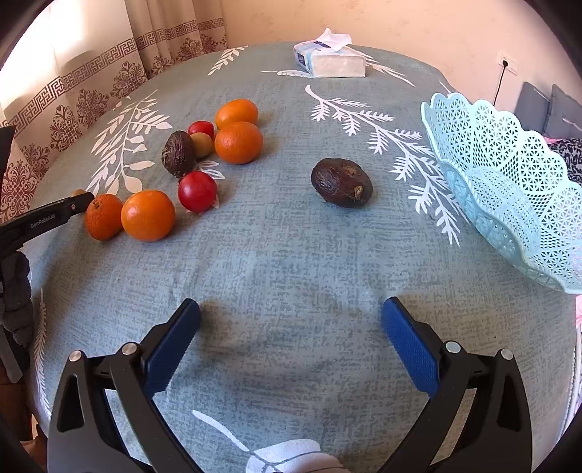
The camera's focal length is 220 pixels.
For a 1.6 cm opening, is the large dark brown fruit at (x=342, y=183) narrow enough? Return a boolean.

false

How far off is the large dark brown fruit at (x=342, y=183) from the red fruit at (x=196, y=189)?

9.4 cm

